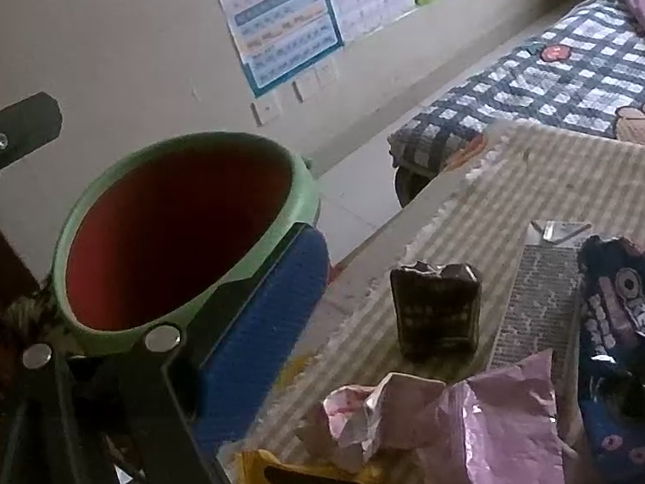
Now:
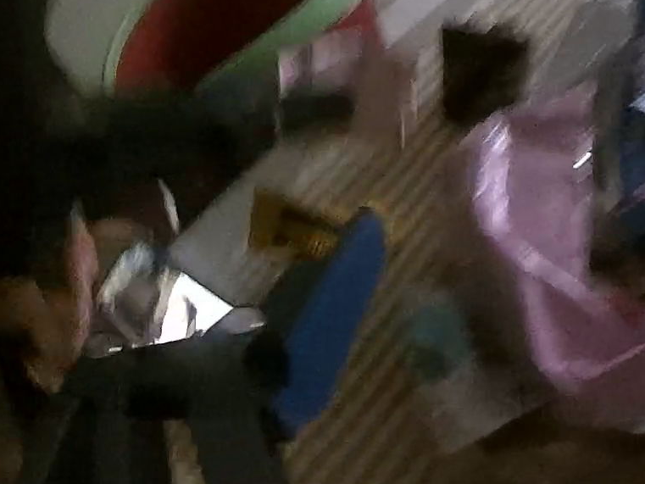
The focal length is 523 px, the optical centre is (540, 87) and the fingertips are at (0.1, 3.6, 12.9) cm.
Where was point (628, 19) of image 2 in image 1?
[574, 266]
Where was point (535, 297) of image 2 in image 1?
out of view
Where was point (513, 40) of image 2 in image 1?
[464, 282]
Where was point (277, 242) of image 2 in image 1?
out of view
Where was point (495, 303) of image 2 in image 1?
out of view
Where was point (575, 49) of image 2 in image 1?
[527, 296]
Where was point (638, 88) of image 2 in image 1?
[594, 343]
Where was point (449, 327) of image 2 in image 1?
out of view
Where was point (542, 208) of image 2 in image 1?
[523, 467]
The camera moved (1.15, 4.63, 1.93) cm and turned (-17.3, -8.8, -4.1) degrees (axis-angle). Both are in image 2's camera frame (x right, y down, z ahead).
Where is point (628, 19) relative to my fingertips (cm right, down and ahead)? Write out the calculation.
Match in image 1: (574, 266)
Lens distortion: too large to triangulate
Depth by eye ≈ 25.2 cm
Right of the camera = (x - centre x) · depth / focal length = (628 - 540) · 25.2 / 523 = 4.2 cm
Down from the camera = (y - centre y) · depth / focal length = (19 - 87) · 25.2 / 523 = -3.3 cm
From the fingertips = (right, down, depth) - fingertips = (4.2, -3.3, 25.2) - (0.1, 3.6, 12.9) = (4.1, -6.9, 12.3) cm
Would the fingertips close on that exact spot? no
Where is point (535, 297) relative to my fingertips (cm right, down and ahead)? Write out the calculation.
Match in image 1: out of view, so can't triangulate
Depth by eye ≈ 13.8 cm
Right of the camera ≈ -0.1 cm
Down from the camera ≈ 5.9 cm
From the fingertips = (right, down, depth) - fingertips = (-0.1, 5.9, 13.8) - (0.1, 3.6, 12.9) = (-0.2, 2.3, 0.9) cm
Would the fingertips close on that exact spot? no
